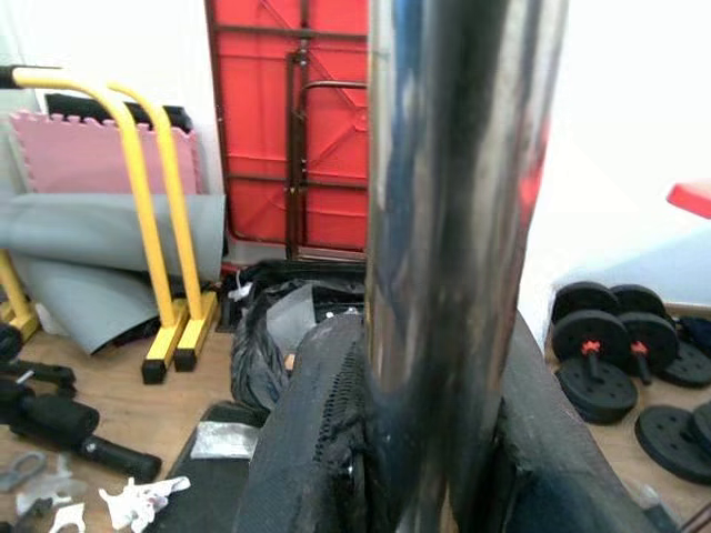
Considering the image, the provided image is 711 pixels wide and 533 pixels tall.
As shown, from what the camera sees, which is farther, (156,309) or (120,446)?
(156,309)

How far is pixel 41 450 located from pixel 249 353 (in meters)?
0.542

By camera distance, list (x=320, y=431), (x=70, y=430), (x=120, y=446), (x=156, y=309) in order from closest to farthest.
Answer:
1. (x=320, y=431)
2. (x=70, y=430)
3. (x=120, y=446)
4. (x=156, y=309)

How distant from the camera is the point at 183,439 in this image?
1.056 meters

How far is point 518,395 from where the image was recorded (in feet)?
0.214

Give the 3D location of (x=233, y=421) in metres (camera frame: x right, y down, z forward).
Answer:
(-0.297, 0.394, 1.101)

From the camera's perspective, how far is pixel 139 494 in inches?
35.76

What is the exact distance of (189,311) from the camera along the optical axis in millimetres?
1406

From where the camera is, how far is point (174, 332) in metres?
1.290

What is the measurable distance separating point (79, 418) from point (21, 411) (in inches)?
4.54

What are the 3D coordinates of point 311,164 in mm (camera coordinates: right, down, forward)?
(-129, -282, 1333)

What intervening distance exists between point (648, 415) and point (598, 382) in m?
0.131

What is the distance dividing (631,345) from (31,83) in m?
1.599

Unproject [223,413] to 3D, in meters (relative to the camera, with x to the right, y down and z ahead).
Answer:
(-0.327, 0.381, 1.120)

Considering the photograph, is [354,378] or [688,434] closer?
[354,378]

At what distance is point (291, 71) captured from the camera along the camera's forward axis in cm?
116.9

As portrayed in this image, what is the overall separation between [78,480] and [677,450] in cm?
134.3

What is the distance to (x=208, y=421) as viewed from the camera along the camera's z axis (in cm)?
109.8

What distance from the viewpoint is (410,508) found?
0.204 feet

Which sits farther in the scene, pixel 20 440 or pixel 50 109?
pixel 50 109

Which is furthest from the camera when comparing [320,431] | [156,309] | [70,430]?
[156,309]

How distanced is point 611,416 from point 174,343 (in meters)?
1.175

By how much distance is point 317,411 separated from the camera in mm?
63
